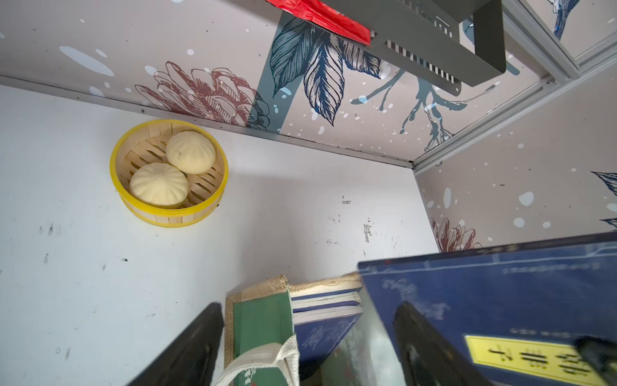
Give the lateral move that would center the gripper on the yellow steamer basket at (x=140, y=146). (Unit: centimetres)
For the yellow steamer basket at (x=140, y=146): 28.3 cm left.
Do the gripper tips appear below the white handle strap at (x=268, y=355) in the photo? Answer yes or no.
No.
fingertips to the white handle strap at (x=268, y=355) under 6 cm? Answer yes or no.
No
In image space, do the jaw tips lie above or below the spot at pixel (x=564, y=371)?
In the image, the jaw tips are above the spot at pixel (x=564, y=371).
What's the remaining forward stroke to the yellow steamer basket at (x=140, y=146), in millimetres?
About 297 mm, forward only.
